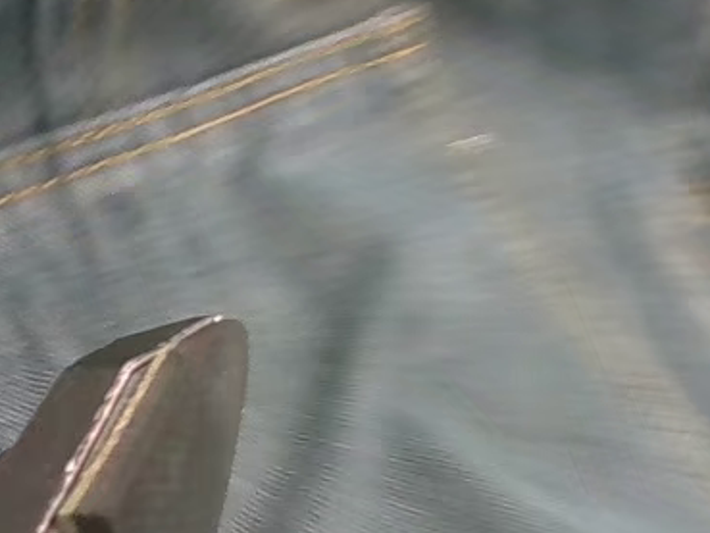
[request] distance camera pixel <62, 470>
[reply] 6.4 cm
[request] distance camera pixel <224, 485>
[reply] 9.0 cm
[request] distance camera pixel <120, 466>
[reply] 6.7 cm
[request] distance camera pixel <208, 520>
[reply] 8.4 cm
